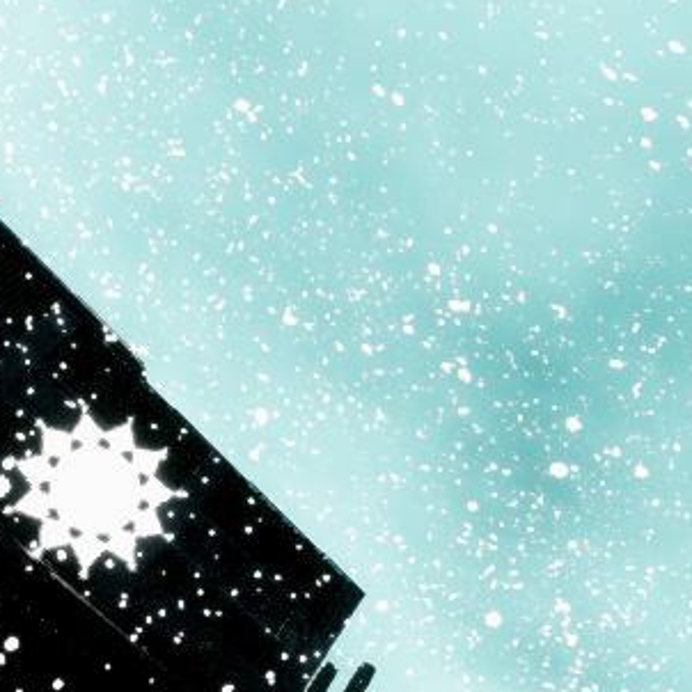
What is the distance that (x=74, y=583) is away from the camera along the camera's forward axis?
24152 millimetres

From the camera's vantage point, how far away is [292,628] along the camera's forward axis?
92.0ft

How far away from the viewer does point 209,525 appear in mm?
27725

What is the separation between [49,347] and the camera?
26.9 metres

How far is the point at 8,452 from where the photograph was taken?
24746mm

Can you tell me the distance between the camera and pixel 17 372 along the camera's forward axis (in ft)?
84.8

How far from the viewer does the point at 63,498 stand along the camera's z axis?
77 centimetres

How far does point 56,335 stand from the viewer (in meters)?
27.2

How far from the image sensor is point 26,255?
28.7m
